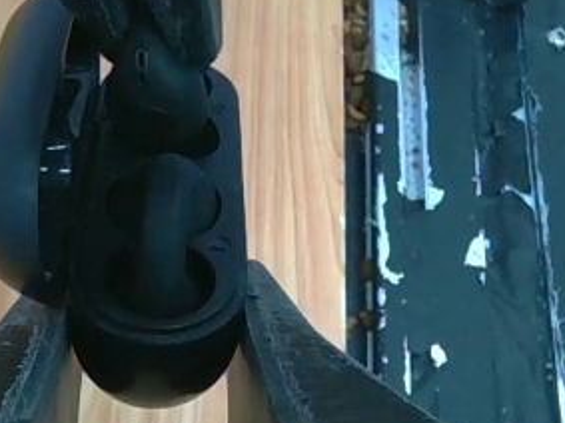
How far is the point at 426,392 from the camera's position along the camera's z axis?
0.314 meters

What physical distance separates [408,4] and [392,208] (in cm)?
10.0

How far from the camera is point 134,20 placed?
116 millimetres

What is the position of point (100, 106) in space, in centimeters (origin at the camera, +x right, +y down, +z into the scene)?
(-2.8, -1.6, 12.9)

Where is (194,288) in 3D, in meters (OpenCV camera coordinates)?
(-0.012, 0.010, 0.113)

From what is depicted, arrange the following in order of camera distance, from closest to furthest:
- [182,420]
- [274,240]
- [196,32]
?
[196,32] < [182,420] < [274,240]

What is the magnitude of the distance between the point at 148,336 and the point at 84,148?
3.1cm

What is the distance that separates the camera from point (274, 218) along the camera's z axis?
0.333 metres

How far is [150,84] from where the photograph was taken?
0.397 ft

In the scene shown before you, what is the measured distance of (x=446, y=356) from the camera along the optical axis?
0.321m

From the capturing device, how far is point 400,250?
1.102 ft

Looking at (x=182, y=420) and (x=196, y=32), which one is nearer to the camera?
(x=196, y=32)

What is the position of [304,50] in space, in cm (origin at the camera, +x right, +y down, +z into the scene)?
(0.8, -6.8, 36.6)

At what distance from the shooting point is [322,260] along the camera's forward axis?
330mm

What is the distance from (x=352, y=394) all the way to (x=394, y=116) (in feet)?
0.903

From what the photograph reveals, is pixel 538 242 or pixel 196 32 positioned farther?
pixel 538 242

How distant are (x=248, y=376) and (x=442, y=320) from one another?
224 mm

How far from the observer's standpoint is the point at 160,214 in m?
0.115

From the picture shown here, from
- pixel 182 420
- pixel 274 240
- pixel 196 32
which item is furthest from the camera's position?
pixel 274 240

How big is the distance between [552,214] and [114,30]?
0.855 feet

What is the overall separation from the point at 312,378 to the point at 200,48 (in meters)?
0.050

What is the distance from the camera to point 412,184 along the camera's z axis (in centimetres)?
34.8
